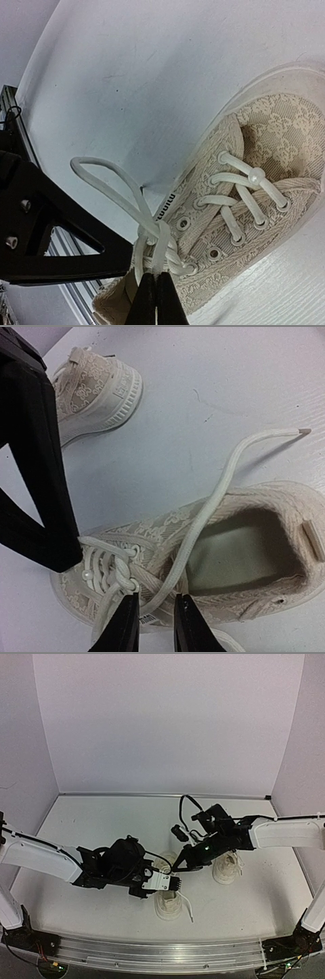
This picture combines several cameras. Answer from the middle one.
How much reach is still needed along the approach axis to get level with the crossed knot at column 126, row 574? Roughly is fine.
0.02 m
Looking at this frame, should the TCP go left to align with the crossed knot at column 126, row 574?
yes
